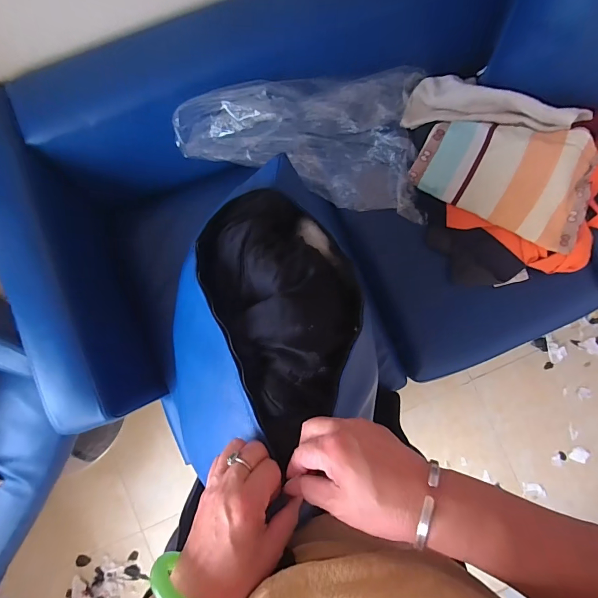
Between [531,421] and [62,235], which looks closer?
[62,235]

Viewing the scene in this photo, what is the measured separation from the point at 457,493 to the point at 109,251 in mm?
713

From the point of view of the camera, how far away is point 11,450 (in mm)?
798

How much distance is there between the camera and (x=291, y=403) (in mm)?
374

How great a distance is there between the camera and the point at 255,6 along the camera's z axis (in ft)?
2.375

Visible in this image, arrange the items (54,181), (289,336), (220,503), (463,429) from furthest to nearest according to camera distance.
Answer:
1. (463,429)
2. (54,181)
3. (289,336)
4. (220,503)

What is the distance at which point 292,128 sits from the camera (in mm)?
767

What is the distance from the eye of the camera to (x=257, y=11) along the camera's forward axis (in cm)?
73.1

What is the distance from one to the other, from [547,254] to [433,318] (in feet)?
0.879

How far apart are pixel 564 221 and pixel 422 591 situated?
2.543 ft

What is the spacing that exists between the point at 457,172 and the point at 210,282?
0.616 m

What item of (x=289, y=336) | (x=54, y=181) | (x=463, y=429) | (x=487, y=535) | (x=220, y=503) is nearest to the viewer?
(x=487, y=535)

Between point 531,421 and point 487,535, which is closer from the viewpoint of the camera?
point 487,535

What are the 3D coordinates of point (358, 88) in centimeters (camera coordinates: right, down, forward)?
(12.2, -43.5, 76.3)

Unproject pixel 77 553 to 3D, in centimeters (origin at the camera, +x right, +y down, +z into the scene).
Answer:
(-73.8, 84.8, 122.8)

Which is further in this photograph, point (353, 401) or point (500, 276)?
point (500, 276)

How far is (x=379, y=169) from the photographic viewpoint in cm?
85.4

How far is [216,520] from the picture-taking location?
280 mm

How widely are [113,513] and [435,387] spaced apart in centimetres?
120.1

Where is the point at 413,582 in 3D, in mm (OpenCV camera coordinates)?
(80, 197, 256)

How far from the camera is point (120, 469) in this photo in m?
1.272

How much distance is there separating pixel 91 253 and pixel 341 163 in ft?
1.897

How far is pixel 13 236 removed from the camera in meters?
0.627
